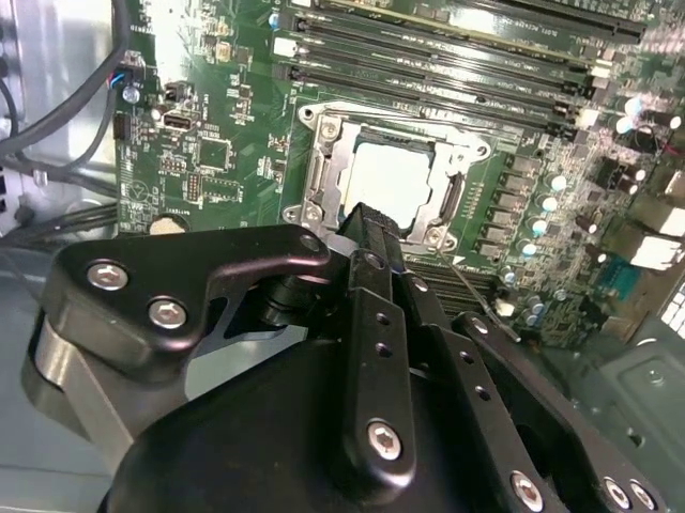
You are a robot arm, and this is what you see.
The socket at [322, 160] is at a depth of 22.4 cm.
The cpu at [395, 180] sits 22.7 cm from the camera.
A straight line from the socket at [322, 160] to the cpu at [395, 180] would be 4.0 cm long.
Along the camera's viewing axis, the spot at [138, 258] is 7.9 cm out.
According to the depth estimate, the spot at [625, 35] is 19.8 cm from the camera.
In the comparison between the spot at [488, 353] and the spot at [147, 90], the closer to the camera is the spot at [488, 353].
